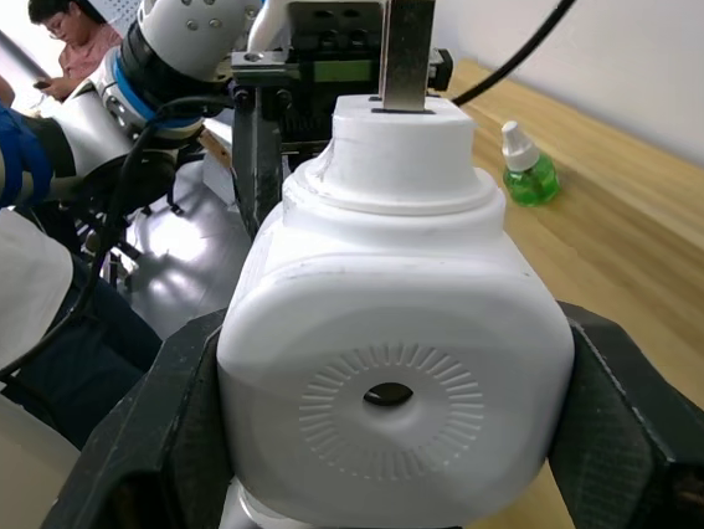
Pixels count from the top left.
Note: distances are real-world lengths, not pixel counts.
Operator: Kindly provide the distance between the spot at (671, 181) and the spot at (595, 384). A rough figure will do. Don't use digits.
Robot: Forty-one centimetres
Operator: Estimate depth: the spot at (301, 415). A rough figure will do. Don't use digits.
Robot: Eight centimetres
Operator: Of the spot at (671, 181) and the spot at (538, 358), which is a longer way from the camera?
Robot: The spot at (671, 181)
Operator: From the spot at (538, 358), how far is the spot at (301, 415)? A rough figure will do. Don't use digits.
Robot: Four centimetres
Operator: Find the depth of the spot at (451, 406). A rough figure will do. Don't use digits.
Robot: Eight centimetres
